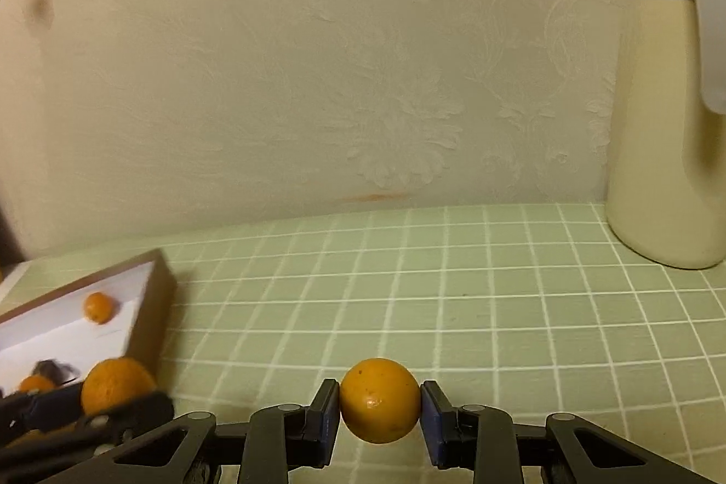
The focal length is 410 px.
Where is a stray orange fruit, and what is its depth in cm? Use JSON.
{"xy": [379, 398], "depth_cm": 12.6}
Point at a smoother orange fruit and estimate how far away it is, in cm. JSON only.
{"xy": [99, 307], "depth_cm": 34.8}
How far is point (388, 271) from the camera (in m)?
0.339
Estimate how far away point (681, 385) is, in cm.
19.8
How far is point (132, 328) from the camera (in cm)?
26.8
